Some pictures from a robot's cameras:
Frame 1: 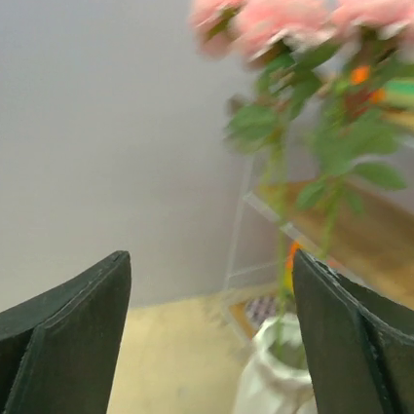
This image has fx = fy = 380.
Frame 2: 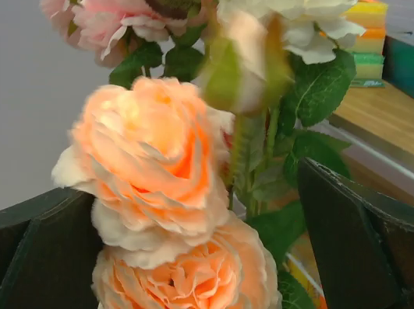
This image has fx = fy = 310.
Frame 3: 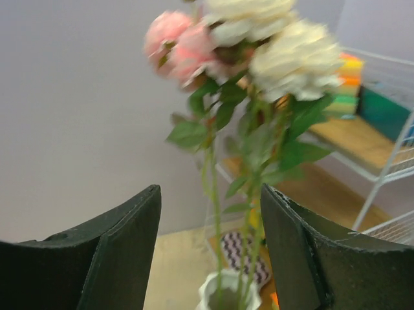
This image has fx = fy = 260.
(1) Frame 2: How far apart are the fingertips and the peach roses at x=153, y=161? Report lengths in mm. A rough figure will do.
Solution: 58
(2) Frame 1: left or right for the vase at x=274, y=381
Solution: right
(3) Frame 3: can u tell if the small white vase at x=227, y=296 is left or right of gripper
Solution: right
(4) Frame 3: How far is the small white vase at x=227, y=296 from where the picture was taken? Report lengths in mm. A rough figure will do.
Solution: 330
